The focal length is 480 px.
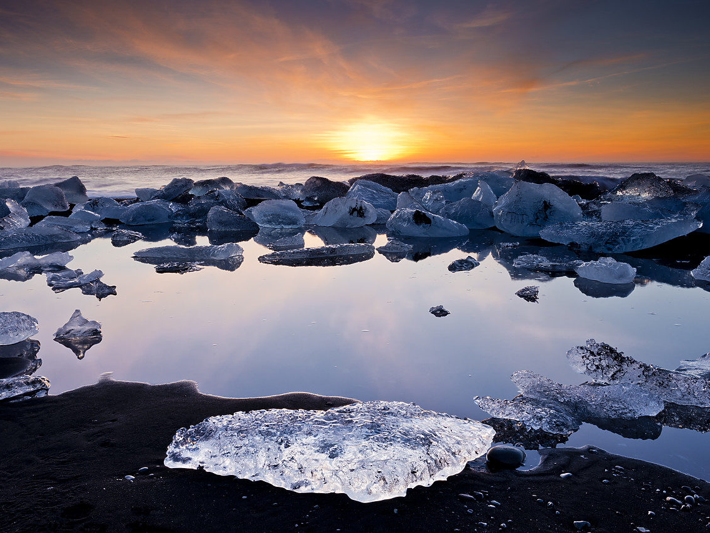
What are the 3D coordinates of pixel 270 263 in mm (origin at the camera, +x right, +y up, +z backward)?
(-761, 32, -4330)

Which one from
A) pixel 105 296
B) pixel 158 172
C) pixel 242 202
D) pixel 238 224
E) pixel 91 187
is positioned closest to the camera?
pixel 105 296

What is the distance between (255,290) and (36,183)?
735 inches

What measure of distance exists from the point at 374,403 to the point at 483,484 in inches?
17.1

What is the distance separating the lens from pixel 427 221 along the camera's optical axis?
5985 mm

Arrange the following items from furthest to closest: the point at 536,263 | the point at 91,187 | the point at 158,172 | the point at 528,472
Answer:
the point at 158,172 → the point at 91,187 → the point at 536,263 → the point at 528,472

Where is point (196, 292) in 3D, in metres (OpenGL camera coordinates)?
(-1.07, -0.17, -3.25)

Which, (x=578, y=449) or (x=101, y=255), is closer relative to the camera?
(x=578, y=449)

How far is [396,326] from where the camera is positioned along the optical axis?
2508 mm

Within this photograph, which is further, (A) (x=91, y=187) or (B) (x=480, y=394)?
(A) (x=91, y=187)

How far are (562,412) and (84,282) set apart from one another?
3.28m

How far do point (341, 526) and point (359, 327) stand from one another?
54.8 inches

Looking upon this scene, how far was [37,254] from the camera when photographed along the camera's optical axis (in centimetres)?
509

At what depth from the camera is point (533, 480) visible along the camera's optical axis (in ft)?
4.29

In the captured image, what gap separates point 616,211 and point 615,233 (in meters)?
1.03

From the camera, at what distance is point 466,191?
26.4 feet

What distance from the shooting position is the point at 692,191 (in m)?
6.29

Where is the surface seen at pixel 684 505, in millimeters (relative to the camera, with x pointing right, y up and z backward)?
(829, -600, -1190)

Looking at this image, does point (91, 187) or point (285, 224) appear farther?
point (91, 187)

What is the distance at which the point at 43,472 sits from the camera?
1.37m

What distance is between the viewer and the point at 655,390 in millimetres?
1770

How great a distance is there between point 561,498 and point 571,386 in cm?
66

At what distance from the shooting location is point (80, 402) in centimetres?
177
